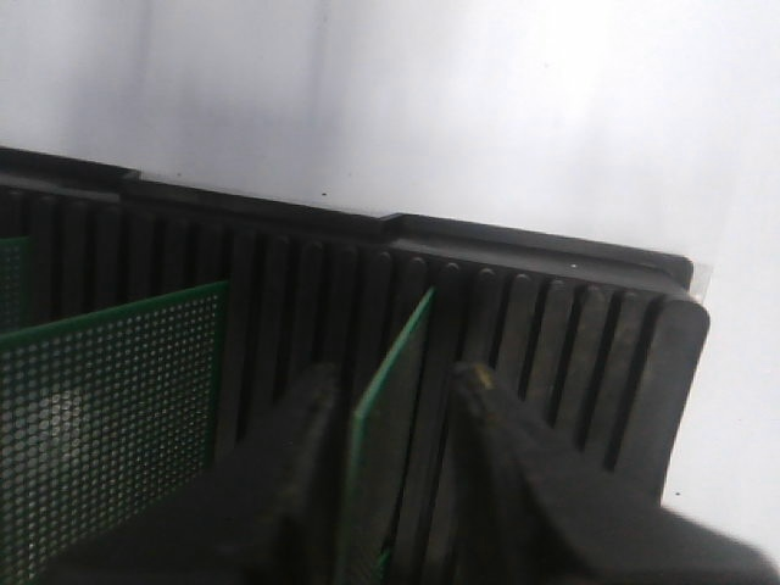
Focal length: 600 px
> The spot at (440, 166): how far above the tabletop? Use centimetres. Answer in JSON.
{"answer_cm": 0.0}
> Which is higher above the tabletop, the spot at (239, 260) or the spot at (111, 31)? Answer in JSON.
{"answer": "spot at (239, 260)"}
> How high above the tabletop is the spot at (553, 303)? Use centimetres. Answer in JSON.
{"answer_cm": 3.5}
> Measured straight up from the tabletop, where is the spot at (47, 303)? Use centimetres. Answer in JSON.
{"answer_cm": 3.6}
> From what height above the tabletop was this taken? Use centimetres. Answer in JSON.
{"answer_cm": 19.7}
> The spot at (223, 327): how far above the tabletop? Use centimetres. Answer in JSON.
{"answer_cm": 3.2}
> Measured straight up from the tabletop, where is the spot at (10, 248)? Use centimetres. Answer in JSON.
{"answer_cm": 4.3}
